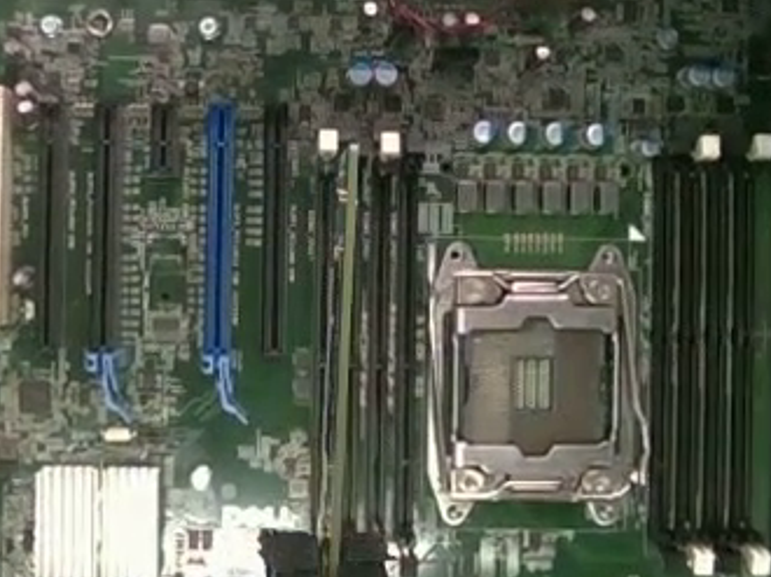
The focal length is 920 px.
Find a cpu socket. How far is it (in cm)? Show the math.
Pixel: (533, 386)
Edge pixels: (537, 272), (537, 501)
Apparent size = 501 − 272 = 229 px
Actual size ≈ 8.3 cm
Depth = focal length × actual size ÷ apparent size = 920 × 8.3 ÷ 229 = 33.3 cm
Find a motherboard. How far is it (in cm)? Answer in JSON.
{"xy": [290, 262], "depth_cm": 33.8}
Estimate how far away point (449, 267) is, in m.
0.34
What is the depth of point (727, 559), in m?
0.32
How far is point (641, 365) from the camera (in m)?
0.34
